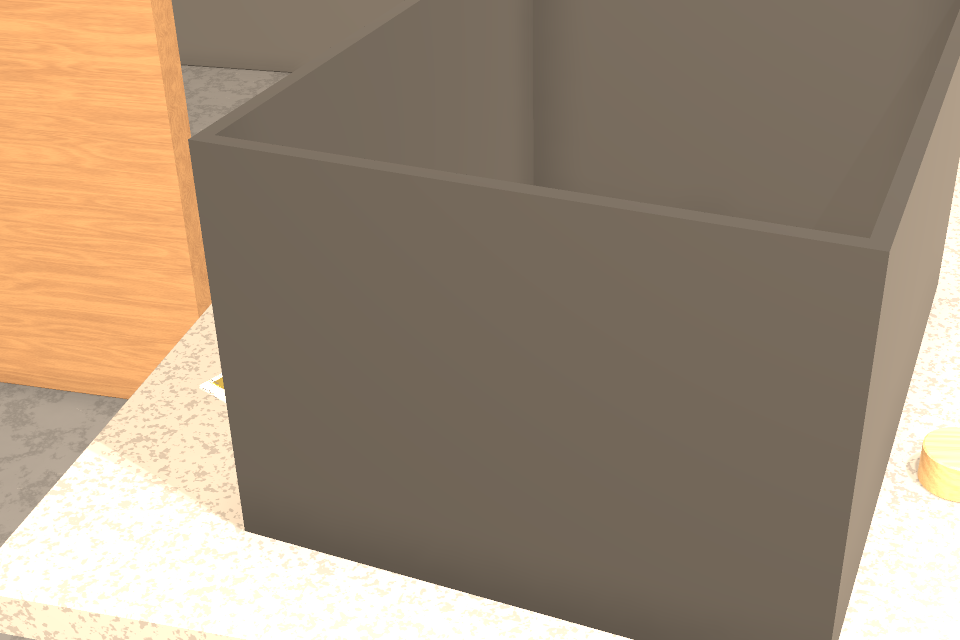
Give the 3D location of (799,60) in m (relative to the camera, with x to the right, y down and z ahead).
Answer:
(0.207, -0.168, 0.858)

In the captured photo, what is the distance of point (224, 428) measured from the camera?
775mm

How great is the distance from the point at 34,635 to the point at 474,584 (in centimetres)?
22.4

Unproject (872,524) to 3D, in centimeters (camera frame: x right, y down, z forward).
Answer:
(20.3, 10.6, 68.6)

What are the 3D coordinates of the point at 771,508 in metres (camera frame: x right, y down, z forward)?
(0.121, 0.078, 0.551)

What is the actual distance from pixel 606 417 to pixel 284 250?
6.32 inches

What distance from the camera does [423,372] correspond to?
59.2 centimetres

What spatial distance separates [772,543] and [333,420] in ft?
0.690

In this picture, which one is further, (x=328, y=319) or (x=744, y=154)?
(x=744, y=154)

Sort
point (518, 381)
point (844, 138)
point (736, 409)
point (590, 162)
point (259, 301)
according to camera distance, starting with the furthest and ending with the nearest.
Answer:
point (590, 162), point (844, 138), point (259, 301), point (518, 381), point (736, 409)

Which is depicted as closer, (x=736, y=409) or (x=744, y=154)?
(x=736, y=409)

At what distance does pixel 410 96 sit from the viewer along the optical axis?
76.2cm

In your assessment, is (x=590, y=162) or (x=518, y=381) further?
(x=590, y=162)

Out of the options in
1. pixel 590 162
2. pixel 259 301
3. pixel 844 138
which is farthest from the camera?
pixel 590 162

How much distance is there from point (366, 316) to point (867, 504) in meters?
0.254

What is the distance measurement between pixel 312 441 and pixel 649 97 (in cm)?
39.7

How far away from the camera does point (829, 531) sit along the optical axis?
0.545m

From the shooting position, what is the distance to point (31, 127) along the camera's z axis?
1.806m

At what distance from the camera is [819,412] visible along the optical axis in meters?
0.520

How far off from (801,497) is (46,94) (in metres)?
1.469

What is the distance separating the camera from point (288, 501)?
669mm

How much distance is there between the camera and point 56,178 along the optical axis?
72.37 inches

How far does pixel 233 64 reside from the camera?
326.9cm
